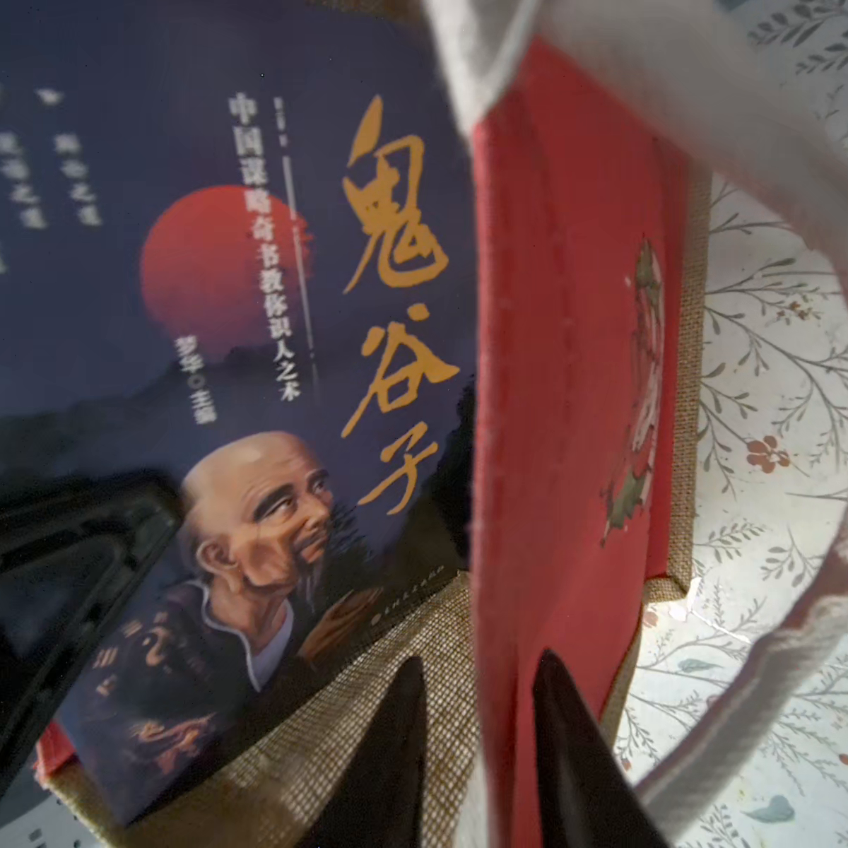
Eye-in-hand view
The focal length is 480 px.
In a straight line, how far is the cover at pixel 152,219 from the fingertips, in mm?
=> approximately 107 mm
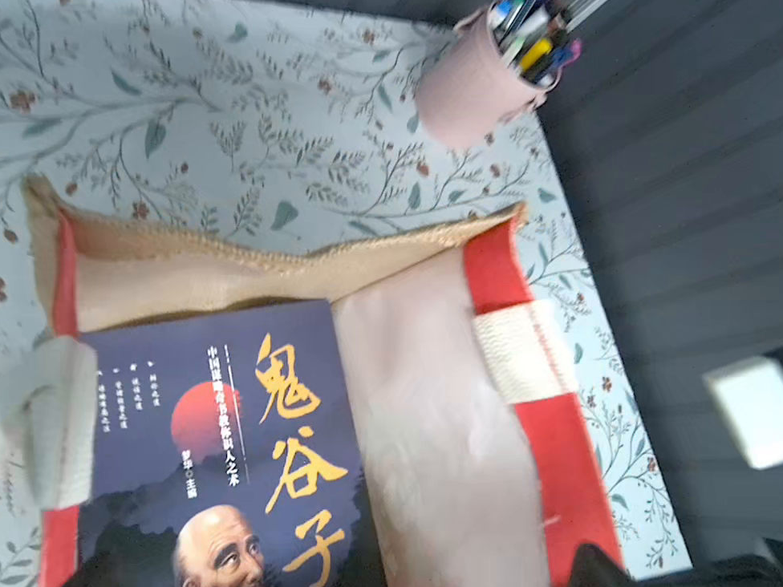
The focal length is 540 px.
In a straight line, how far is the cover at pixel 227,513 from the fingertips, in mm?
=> approximately 184 mm
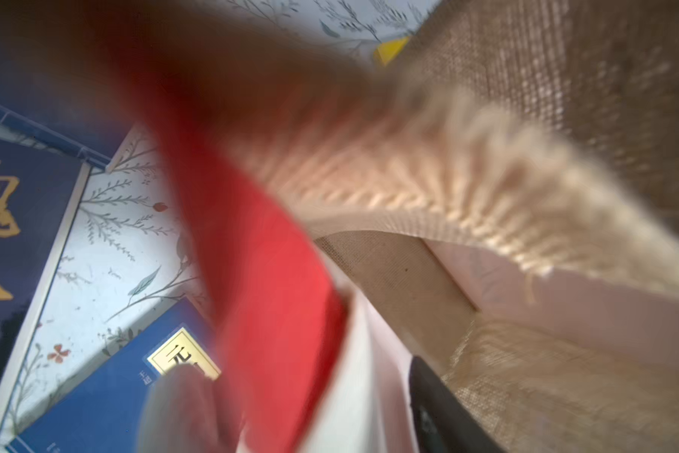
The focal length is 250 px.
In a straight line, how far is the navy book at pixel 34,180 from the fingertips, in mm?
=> approximately 230 mm
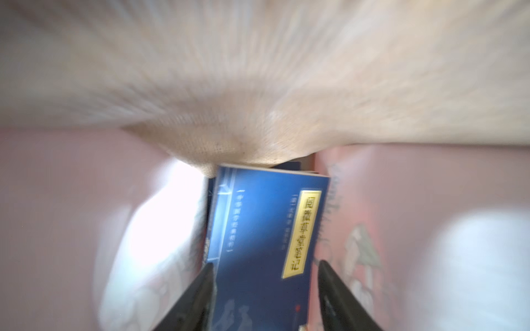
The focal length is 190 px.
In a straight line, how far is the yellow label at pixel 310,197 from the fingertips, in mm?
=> approximately 83 mm
